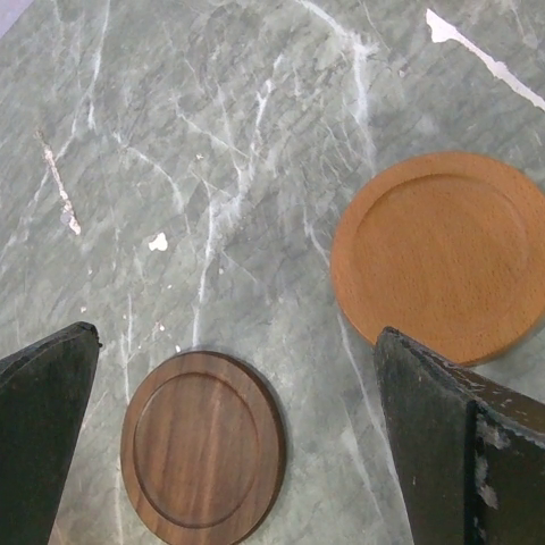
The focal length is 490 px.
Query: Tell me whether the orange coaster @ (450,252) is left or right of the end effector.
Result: Right.
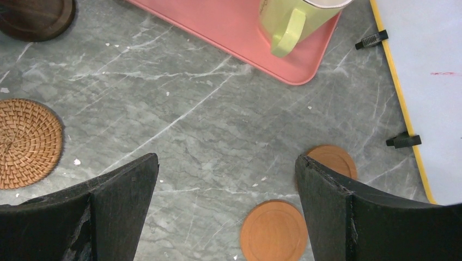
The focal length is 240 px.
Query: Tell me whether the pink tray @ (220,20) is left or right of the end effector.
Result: Left.
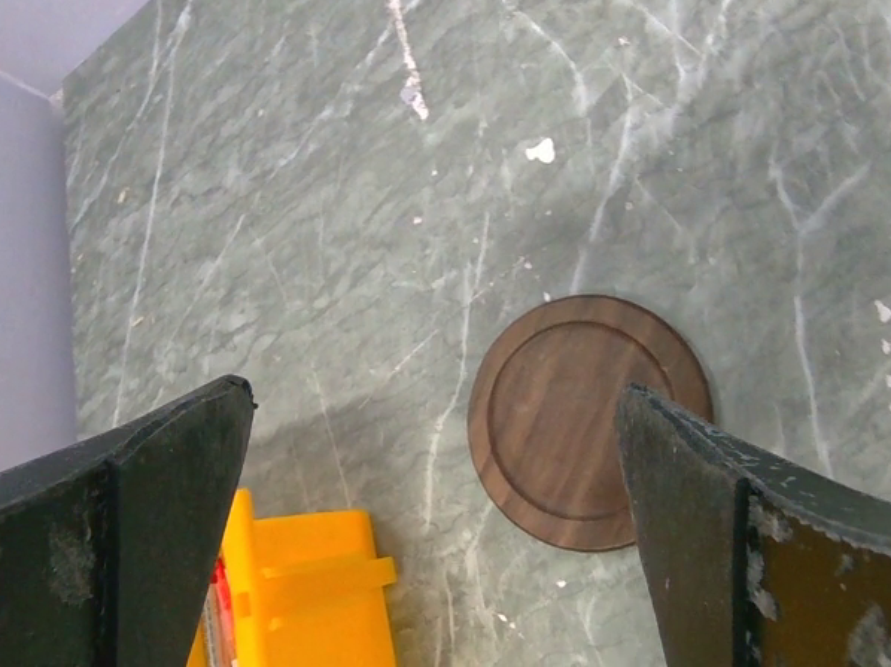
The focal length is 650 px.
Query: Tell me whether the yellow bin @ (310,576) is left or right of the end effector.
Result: Left.
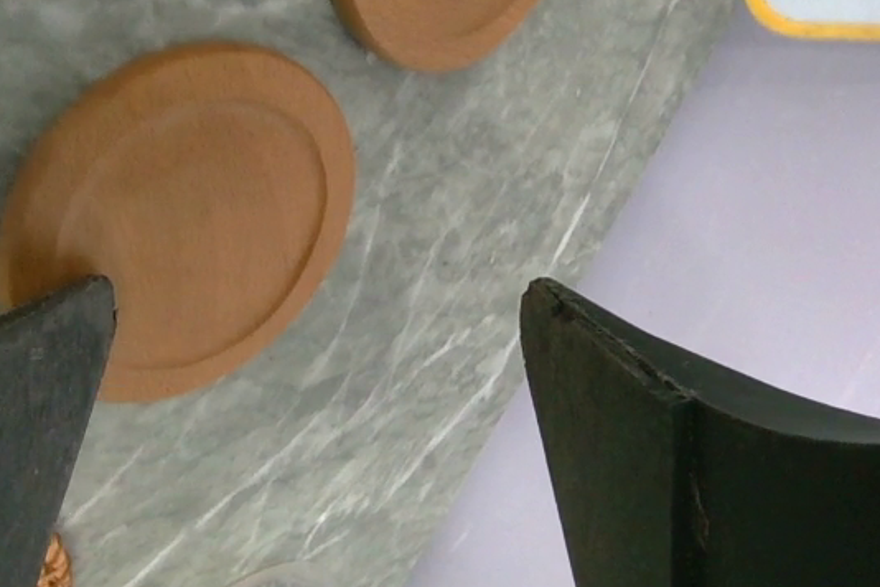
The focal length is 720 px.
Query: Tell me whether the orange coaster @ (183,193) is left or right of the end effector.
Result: Left.
